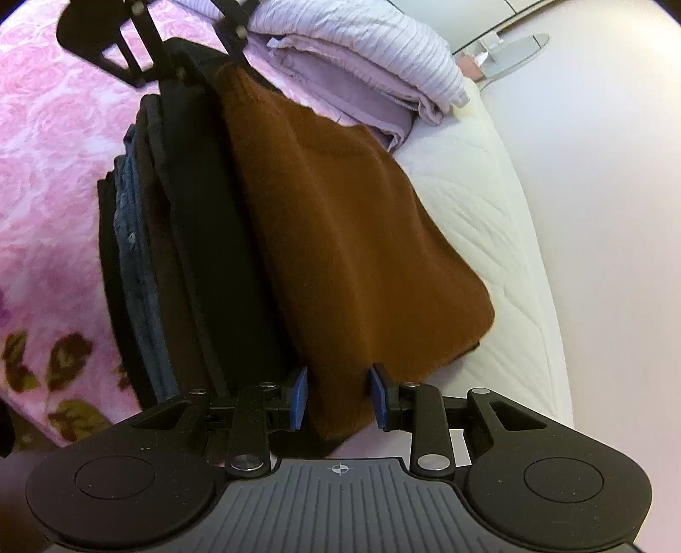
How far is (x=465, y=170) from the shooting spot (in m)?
0.559

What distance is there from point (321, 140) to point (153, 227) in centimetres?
15.1

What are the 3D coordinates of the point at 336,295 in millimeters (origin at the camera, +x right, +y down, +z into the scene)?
(-4, -1, 151)

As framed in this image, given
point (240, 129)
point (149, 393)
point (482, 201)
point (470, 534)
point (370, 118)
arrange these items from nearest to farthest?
point (470, 534), point (240, 129), point (149, 393), point (482, 201), point (370, 118)

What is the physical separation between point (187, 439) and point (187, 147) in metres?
0.207

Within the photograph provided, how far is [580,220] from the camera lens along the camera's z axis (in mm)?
484

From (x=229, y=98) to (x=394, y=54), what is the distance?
644mm

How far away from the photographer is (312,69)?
655 mm

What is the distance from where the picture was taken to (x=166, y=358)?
216 millimetres

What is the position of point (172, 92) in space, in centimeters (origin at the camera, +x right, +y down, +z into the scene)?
(-14.4, -17.1, 19.5)

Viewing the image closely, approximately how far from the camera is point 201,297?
0.187m

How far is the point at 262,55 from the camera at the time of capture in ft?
2.056

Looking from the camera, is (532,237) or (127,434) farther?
(532,237)

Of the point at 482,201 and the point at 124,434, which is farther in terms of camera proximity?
the point at 482,201

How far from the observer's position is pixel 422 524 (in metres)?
0.042

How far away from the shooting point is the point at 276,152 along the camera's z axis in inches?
5.83

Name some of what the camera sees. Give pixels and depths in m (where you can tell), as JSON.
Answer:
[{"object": "pink floral blanket", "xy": [51, 149]}, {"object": "sweater", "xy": [340, 212]}, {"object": "white quilted mattress", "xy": [489, 204], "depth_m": 0.494}]

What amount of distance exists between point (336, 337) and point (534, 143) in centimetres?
90.1
